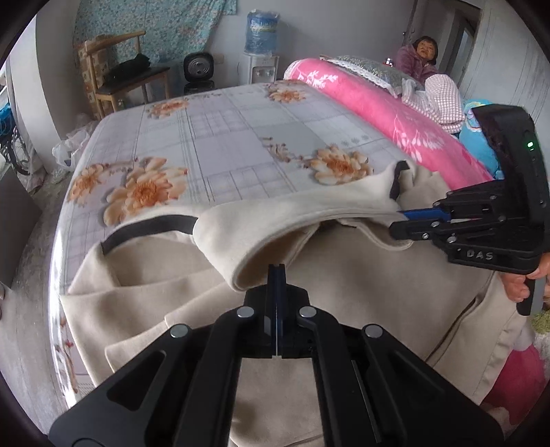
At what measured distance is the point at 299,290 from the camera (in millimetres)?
100

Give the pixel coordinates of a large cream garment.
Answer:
(172, 303)

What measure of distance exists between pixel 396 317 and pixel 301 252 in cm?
10.8

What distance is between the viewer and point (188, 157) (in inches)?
10.72

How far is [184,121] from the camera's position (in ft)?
1.10

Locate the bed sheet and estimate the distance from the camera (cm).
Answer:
(220, 138), 30.8 cm

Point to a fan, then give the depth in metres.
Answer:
[198, 67], 1.222 metres

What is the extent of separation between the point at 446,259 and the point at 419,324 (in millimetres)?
91

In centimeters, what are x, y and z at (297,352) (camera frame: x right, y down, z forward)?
(0.8, 5.0, 6.8)

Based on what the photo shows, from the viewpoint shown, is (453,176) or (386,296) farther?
(453,176)

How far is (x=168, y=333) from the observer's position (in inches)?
2.47

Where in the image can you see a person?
[423, 58]

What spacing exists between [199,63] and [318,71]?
1199 millimetres

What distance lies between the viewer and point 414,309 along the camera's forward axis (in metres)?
0.16

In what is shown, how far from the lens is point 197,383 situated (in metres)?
0.04

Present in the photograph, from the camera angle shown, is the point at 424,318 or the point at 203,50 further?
the point at 203,50

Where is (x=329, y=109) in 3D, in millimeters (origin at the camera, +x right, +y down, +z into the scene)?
(112, -234, 399)

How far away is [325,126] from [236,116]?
0.17 m

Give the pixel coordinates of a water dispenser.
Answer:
[261,45]

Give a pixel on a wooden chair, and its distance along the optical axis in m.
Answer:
(127,79), 0.754 m

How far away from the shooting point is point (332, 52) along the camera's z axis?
5.206ft

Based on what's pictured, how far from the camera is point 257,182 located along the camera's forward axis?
254 mm

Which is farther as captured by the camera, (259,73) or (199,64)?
(259,73)
